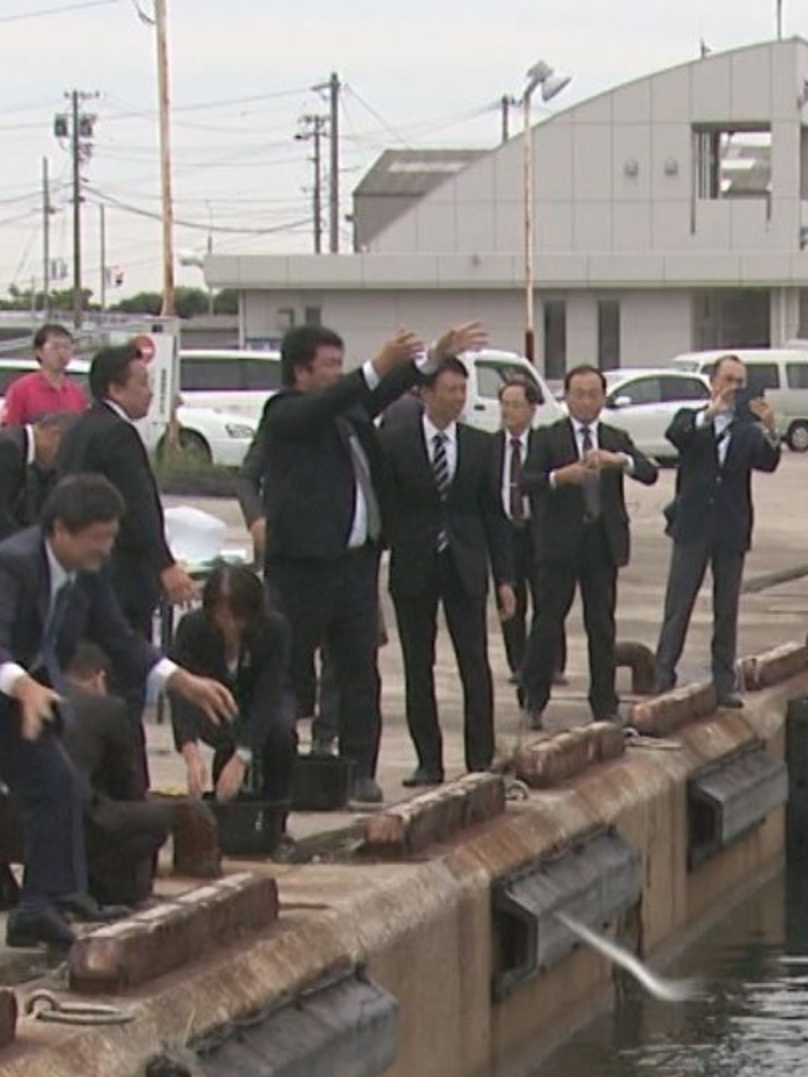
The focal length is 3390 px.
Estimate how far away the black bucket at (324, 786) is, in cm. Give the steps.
Opposite edges: (320, 752), (320, 812)
True span: about 22.0 cm
Apparent span = 812 - 752 = 60 px
Distance from the camera = focal length * true span / apparent span = 3390 * 22.0 / 60 = 1243.0 cm
